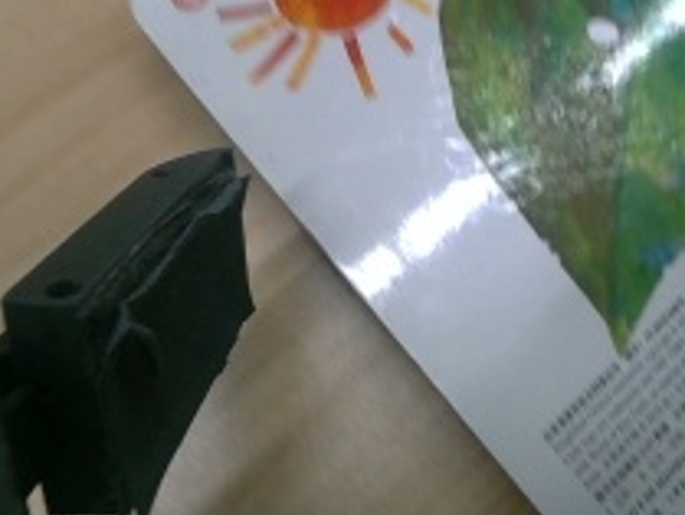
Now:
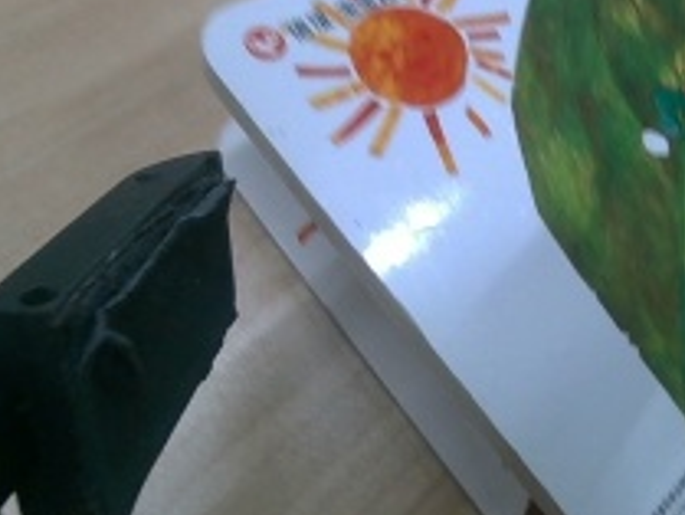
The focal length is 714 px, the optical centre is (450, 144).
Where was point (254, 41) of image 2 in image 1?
moved
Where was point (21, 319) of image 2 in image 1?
on the gripper
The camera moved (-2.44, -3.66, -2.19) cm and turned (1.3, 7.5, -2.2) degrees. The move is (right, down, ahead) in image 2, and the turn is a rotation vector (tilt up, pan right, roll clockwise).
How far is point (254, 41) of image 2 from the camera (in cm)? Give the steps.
In image 1: it moved, so can't triangulate
Depth ≈ 12.7 cm
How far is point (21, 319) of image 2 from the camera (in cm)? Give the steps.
In image 1: it moves with the camera, so can't triangulate
Depth ≈ 5.9 cm
